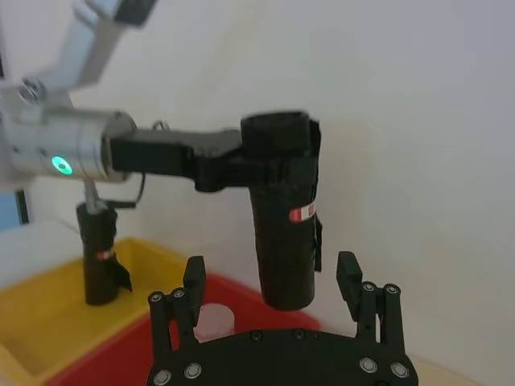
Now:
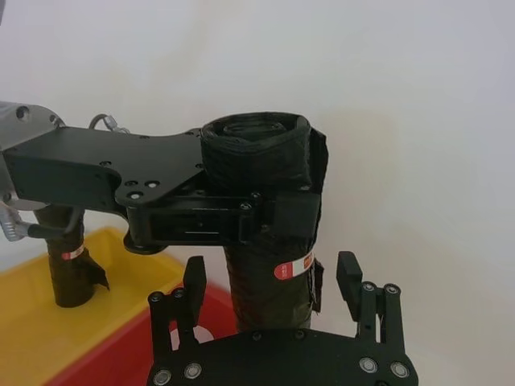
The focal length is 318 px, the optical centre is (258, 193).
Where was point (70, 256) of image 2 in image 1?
[103, 255]
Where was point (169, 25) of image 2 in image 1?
[195, 66]
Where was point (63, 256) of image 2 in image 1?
[97, 255]
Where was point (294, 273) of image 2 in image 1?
[302, 218]
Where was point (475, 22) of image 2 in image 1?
[412, 60]
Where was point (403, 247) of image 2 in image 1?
[380, 223]
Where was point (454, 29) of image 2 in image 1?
[399, 65]
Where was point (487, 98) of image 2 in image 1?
[425, 108]
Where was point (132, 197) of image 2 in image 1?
[206, 156]
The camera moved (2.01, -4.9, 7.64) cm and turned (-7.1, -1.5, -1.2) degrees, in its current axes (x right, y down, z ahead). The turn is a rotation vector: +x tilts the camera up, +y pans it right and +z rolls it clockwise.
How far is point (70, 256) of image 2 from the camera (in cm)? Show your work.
Same point in image 1: (103, 255)
Lens distortion: small
Without the rotation = (103, 255) rotated by (7.1, 1.5, 1.2) degrees = (115, 211)
Disparity in x = 115 - 70 = 45 px
Pixels from centre = 115 - 258 = -143 px
Depth = (focal length * move right - pixels from centre * move ahead) / disparity = (318 * 2.01 - (-143) * 7.64) / 45 = (639.18 - (-1092.52)) / 45 = 1731.7 / 45 = 38.5 cm
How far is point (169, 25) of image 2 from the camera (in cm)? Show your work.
Same point in image 1: (195, 66)
Lens distortion: small
Without the rotation = (195, 66) rotated by (7.1, 1.5, 1.2) degrees = (203, 17)
Disparity in x = 203 - 169 = 34 px
Pixels from centre = 203 - 258 = -55 px
Depth = (focal length * move right - pixels from centre * move ahead) / disparity = (318 * 2.01 - (-55) * 7.64) / 34 = (639.18 - (-420.2)) / 34 = 1059.38 / 34 = 31.2 cm
